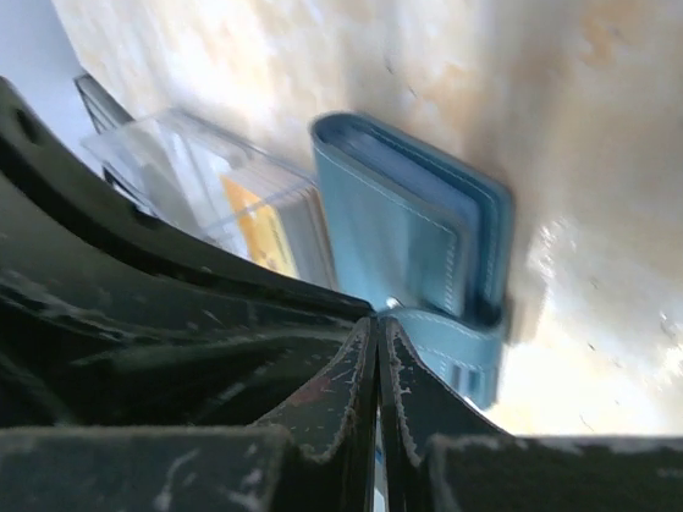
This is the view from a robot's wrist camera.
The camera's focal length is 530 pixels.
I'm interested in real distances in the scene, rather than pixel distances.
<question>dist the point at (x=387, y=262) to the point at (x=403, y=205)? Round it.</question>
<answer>Approximately 3 cm.</answer>
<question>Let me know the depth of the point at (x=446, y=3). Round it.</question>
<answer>Estimated at 13 cm.</answer>
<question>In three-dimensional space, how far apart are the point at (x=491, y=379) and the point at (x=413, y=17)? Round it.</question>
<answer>Somewhere around 12 cm.</answer>
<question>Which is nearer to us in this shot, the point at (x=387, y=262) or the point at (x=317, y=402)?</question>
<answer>That would be the point at (x=317, y=402).</answer>
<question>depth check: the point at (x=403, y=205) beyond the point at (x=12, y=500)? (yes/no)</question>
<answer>Yes.</answer>
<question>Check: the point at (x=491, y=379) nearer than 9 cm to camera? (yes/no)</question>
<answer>No.</answer>
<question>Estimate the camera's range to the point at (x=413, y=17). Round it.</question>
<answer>Maybe 14 cm.</answer>
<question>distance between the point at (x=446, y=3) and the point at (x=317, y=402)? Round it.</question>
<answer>10 cm or so.</answer>
